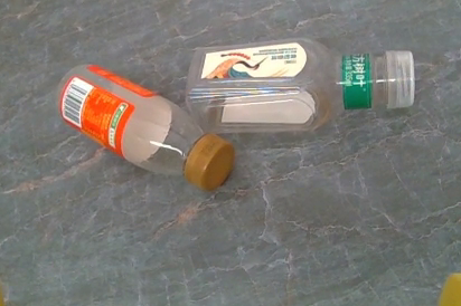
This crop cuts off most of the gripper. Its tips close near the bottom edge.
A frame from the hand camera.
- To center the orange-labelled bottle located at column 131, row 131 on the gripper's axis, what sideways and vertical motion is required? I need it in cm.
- 6.6cm to the left, 7.1cm down
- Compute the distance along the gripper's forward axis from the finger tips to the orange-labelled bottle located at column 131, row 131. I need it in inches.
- ~8.9in
